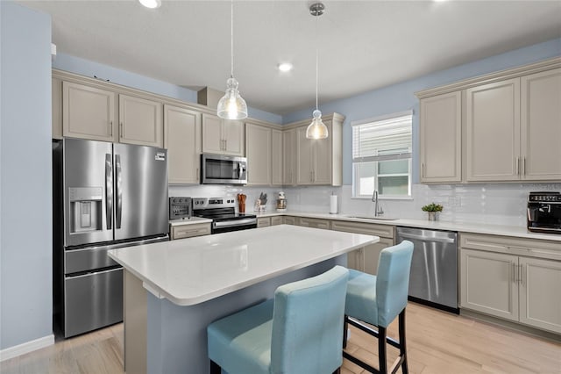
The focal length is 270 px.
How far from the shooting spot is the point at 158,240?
2.94m

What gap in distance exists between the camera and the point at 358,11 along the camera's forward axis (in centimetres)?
221

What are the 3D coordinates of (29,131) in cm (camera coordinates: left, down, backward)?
(202, -45, -218)

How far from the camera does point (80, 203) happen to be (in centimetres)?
244

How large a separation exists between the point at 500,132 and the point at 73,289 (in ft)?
14.1

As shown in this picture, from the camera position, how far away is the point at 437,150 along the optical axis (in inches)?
124

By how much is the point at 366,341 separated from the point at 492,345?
3.37 feet

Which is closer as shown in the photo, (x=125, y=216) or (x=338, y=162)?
(x=125, y=216)

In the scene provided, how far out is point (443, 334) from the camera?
243 cm

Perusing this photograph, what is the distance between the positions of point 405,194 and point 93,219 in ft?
12.0

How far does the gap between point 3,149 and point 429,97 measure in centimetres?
411

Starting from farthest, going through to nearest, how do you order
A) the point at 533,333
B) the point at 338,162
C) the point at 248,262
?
the point at 338,162 → the point at 533,333 → the point at 248,262

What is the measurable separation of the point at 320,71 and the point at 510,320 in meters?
3.21

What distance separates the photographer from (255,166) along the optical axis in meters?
4.48

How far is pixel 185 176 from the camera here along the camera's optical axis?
3.59m

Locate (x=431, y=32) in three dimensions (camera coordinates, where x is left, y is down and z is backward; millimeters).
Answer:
(-1400, -1424, -2512)

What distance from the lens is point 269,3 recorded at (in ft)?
6.99

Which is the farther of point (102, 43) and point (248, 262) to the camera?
point (102, 43)

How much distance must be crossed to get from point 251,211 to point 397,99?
113 inches

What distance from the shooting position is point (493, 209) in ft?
9.82

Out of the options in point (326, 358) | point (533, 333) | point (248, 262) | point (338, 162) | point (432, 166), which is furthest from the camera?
point (338, 162)

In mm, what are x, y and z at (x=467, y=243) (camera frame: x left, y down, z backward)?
(-1852, 560, -2686)

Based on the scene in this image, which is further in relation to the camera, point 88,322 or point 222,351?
point 88,322
